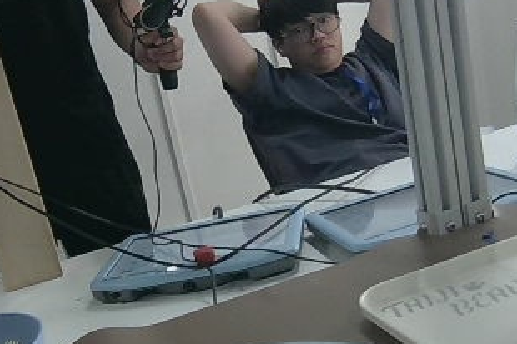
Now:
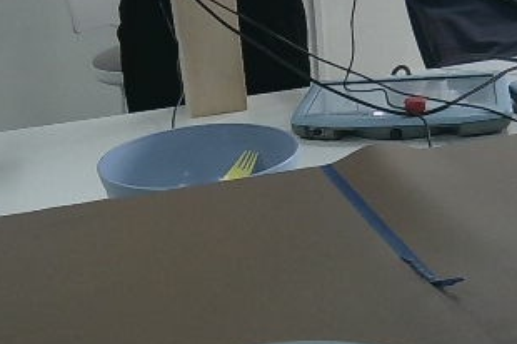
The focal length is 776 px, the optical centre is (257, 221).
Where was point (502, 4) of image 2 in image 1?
[330, 124]
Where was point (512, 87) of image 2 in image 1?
[307, 220]
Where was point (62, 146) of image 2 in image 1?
out of view
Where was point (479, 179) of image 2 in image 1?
out of view
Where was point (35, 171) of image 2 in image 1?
out of view
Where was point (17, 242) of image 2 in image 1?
out of view
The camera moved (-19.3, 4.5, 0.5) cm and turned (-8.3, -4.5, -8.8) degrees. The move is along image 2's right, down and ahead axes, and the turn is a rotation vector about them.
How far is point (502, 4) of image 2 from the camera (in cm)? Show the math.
Same point in image 1: (330, 124)
Lens distortion: small
Without the rotation = (330, 124) rotated by (8.3, 4.5, 8.8) degrees = (418, 23)
Disparity in x = 418 - 502 = -84 px
Pixels from centre = 418 - 257 = 161 px
Depth = (focal length * move right - pixels from centre * move ahead) / disparity = (776 * (-19.3) - 161 * 0.5) / (-84) = (-14976.8 - 80.5) / (-84) = -15057.3 / (-84) = 179.3 cm
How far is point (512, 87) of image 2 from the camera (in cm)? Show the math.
Same point in image 1: (307, 220)
Lens distortion: small
Without the rotation = (307, 220) rotated by (8.3, 4.5, 8.8) degrees = (378, 119)
Disparity in x = 378 - 512 = -134 px
Pixels from centre = 378 - 257 = 121 px
Depth = (focal length * move right - pixels from centre * move ahead) / disparity = (776 * (-19.3) - 121 * 0.5) / (-134) = (-14976.8 - 60.5) / (-134) = -15037.3 / (-134) = 112.2 cm
